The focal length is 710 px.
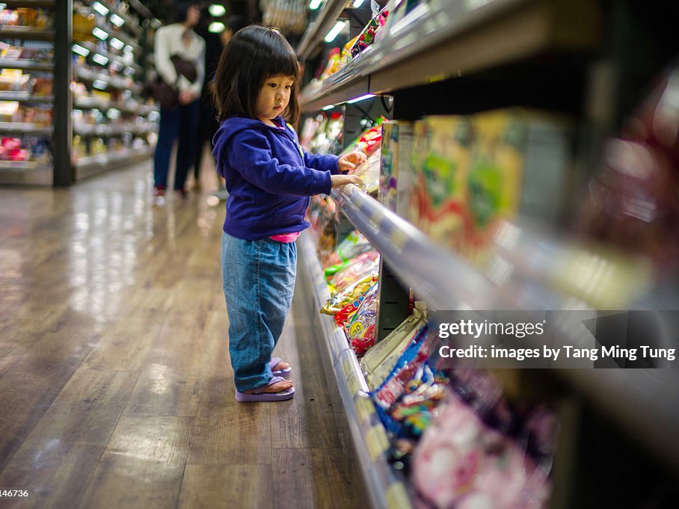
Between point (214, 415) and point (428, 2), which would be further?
point (214, 415)

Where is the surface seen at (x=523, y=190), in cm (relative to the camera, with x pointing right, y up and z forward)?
(17, 6, 66)

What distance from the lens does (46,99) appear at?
6.85m

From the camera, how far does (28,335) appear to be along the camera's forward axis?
7.70ft

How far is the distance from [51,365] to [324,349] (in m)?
0.82

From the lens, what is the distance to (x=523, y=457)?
2.87 feet

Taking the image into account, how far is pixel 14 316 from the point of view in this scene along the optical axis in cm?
255

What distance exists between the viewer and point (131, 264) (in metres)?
3.52

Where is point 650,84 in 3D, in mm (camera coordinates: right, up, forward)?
(250, 136, 565)

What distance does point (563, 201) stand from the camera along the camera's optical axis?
0.62 meters

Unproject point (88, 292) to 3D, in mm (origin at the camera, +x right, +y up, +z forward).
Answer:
(-1030, -157, 2940)

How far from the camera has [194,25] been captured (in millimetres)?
6205

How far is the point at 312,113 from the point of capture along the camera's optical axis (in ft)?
16.5

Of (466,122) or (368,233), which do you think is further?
(368,233)

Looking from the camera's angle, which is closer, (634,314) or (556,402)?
(634,314)

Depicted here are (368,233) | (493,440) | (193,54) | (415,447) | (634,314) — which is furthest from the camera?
(193,54)

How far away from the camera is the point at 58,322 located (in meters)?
2.51

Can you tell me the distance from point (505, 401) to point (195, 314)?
194 cm

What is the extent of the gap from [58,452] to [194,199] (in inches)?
192

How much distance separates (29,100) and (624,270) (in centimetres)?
725

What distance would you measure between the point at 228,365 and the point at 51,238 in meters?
2.31

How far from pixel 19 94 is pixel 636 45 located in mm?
7335

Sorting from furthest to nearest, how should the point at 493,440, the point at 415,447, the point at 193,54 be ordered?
the point at 193,54
the point at 415,447
the point at 493,440
